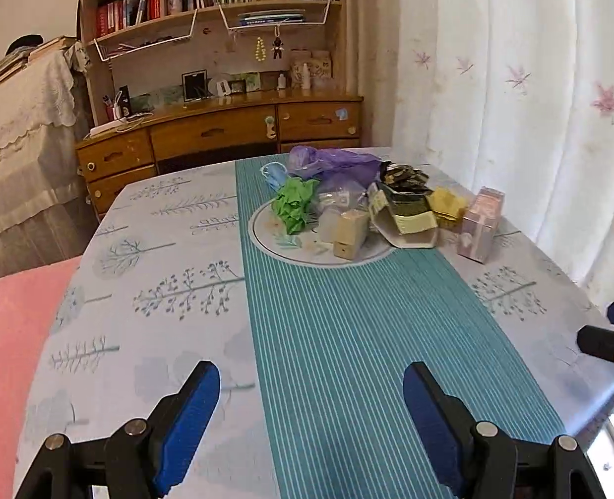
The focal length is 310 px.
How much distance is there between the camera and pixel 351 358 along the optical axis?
0.229 metres

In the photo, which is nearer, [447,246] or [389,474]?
[389,474]

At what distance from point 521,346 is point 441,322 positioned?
88 millimetres

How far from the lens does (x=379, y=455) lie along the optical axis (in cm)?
16.3

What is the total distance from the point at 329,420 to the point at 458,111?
0.714 metres

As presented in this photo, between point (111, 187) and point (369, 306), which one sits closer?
point (369, 306)

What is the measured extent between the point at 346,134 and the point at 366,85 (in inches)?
8.87

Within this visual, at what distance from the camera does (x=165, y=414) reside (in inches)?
2.86

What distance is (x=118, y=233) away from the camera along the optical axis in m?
0.408

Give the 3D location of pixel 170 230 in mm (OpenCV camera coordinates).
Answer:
(-192, -30, 402)

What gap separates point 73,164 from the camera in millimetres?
1000

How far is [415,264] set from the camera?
32.7 centimetres

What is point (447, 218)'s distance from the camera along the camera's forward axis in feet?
1.221

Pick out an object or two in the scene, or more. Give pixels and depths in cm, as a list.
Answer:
- beige box [350,233]: 32.4 cm
- open carton [403,218]: 35.4 cm
- teal striped runner [349,349]: 23.7 cm
- green crumpled paper [293,203]: 36.1 cm
- purple plastic bag [334,161]: 40.3 cm
- table [160,270]: 32.9 cm

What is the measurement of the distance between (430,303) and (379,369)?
0.314 feet

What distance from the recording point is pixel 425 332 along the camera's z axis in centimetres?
24.8

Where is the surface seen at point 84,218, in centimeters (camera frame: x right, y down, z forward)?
(-98.8, -17.0, 109.4)

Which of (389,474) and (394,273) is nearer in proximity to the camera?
(389,474)
